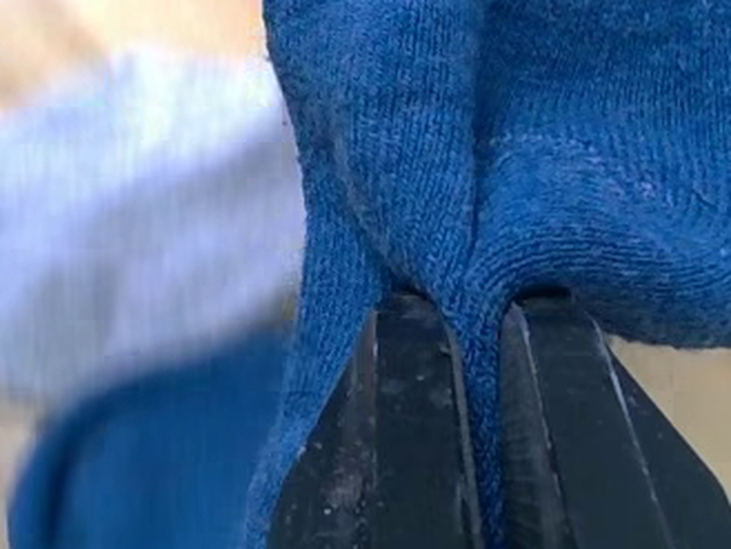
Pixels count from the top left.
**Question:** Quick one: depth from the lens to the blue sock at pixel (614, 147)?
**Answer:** The blue sock at pixel (614, 147) sits about 0.11 meters away.

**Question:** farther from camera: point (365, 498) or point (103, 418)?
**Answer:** Point (103, 418) is farther.

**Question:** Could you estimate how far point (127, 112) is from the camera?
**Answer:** The depth is 0.36 meters.

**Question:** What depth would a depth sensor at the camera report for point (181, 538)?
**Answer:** 0.25 meters or so.

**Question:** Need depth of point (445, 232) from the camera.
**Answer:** Roughly 0.09 meters.

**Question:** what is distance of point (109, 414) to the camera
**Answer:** It's roughly 0.27 meters from the lens.

